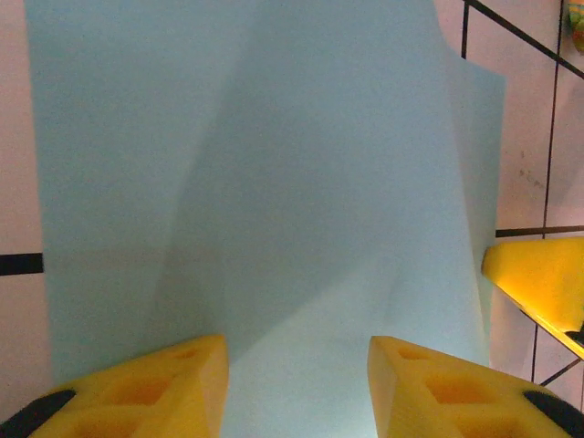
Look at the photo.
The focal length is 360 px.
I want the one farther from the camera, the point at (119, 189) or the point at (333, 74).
point at (333, 74)

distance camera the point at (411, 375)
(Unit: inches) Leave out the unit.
2.7

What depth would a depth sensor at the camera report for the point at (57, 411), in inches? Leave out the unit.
2.3

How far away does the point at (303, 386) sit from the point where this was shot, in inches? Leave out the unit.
4.4

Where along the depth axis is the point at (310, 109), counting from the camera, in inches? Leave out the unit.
4.2

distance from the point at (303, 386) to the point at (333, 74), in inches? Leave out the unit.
3.8

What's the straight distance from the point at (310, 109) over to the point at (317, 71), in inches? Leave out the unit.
0.5

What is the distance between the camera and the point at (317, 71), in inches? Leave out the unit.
4.2

